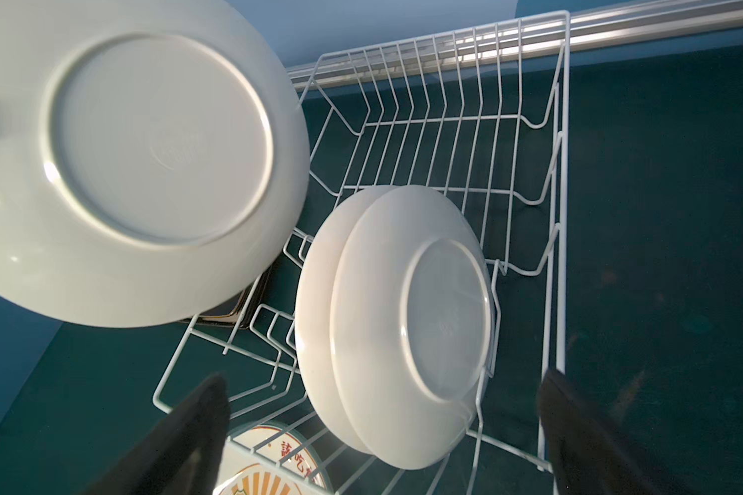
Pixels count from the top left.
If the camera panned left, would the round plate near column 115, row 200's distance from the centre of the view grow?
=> No.
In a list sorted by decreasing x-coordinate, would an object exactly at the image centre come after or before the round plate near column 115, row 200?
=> Before.
